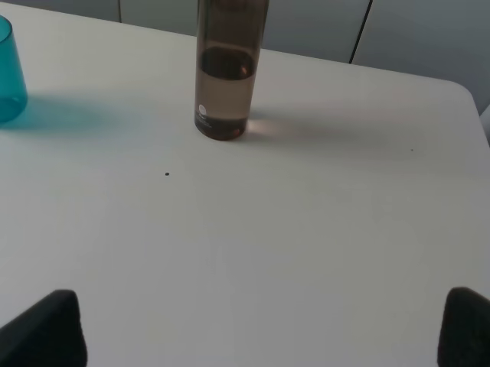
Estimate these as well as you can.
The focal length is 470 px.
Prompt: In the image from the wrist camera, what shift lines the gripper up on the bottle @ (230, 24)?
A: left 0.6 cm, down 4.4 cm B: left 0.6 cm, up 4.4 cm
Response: B

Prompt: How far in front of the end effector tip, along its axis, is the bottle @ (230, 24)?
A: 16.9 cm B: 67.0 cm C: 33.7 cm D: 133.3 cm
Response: C

